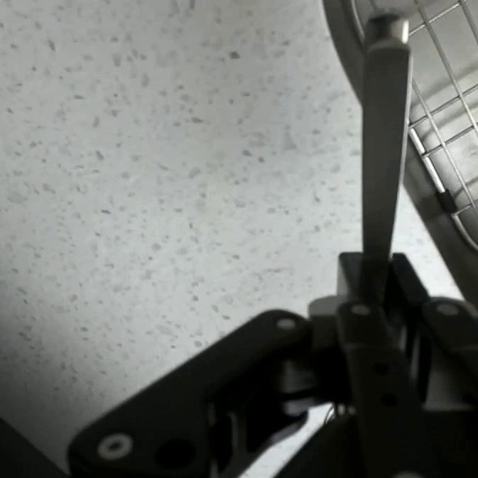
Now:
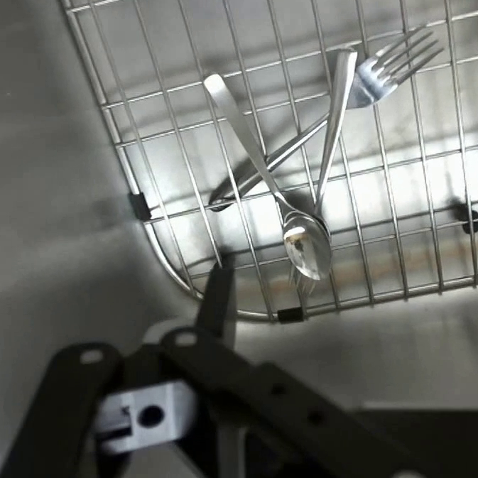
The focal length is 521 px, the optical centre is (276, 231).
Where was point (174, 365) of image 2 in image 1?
on the gripper
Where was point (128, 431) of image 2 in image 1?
on the gripper
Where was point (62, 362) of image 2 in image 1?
on the gripper
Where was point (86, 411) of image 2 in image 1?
on the gripper
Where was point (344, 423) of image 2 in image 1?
on the gripper
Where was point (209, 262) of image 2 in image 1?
out of view
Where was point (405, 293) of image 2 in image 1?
out of view
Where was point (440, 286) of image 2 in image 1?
out of view
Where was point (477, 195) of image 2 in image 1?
out of view
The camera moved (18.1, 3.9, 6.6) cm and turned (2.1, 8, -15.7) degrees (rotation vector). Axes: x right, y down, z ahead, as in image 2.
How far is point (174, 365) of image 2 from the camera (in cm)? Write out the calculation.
Match in image 1: it moves with the camera, so can't triangulate
Estimated depth ≈ 10.8 cm
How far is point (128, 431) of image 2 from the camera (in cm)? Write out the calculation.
Match in image 1: it moves with the camera, so can't triangulate
Estimated depth ≈ 11.3 cm
